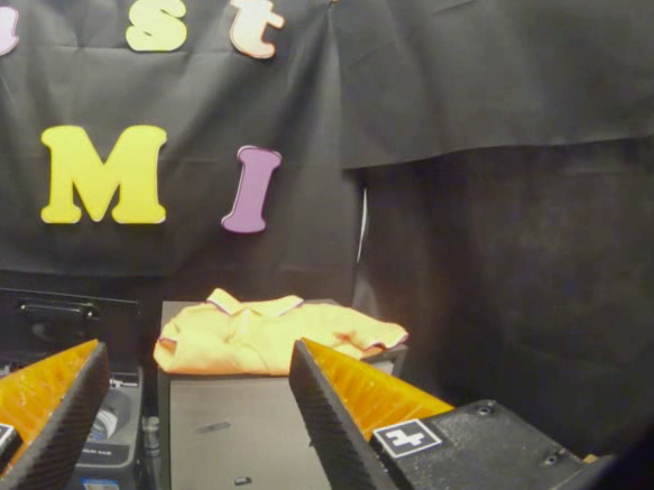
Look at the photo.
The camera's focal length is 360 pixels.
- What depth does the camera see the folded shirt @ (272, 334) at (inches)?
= 21.2
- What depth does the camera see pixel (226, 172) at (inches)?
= 39.3
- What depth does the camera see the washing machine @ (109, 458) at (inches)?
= 16.9
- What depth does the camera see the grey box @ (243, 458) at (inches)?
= 18.6
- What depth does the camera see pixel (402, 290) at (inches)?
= 39.1
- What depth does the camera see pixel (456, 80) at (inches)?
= 28.0
